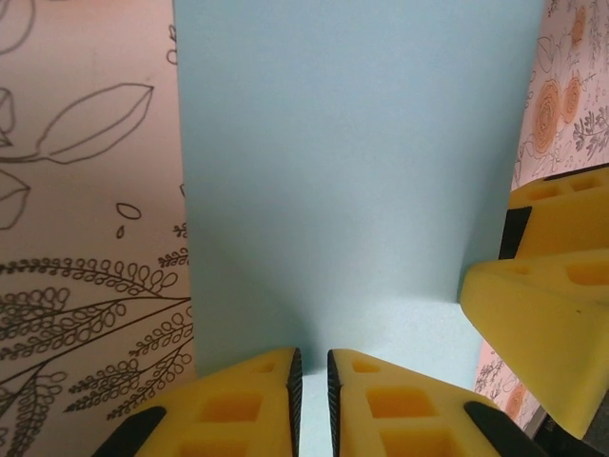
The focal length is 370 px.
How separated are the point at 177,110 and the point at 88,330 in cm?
4.3

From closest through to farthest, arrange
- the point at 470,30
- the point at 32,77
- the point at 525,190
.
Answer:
the point at 32,77 < the point at 470,30 < the point at 525,190

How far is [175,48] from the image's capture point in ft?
0.216

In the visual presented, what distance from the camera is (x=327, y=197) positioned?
8.8 centimetres

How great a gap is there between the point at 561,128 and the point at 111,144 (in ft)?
0.801

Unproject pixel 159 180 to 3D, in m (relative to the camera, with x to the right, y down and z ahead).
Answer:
(-0.028, -0.009, 0.068)

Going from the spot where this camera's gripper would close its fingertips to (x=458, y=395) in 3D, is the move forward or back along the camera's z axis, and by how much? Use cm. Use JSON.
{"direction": "back", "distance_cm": 2.8}

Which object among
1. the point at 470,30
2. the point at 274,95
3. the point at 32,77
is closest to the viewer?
the point at 32,77

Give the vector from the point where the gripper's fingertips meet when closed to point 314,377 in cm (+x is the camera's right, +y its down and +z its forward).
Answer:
(0.0, 0.6, 0.7)

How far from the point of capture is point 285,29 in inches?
2.92

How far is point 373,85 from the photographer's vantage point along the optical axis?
0.087 meters

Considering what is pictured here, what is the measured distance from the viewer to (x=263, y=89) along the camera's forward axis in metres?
0.075

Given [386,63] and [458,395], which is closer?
[458,395]

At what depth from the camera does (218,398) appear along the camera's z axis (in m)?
0.071

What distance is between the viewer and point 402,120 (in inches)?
3.69

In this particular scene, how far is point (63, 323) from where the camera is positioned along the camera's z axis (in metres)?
0.062

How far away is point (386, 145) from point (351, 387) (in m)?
0.057

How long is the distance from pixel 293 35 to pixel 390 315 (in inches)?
3.09

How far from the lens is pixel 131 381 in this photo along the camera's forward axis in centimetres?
7.2

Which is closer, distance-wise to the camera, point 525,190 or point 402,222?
point 402,222

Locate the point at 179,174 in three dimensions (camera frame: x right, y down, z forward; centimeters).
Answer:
(-2.5, -1.0, 7.1)

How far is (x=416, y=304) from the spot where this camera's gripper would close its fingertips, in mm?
40

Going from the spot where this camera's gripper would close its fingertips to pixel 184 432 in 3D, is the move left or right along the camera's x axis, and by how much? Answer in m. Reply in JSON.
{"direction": "left", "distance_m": 0.021}

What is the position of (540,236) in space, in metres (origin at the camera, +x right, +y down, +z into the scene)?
(0.078, 0.003, 0.123)

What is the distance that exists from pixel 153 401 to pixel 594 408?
0.091m
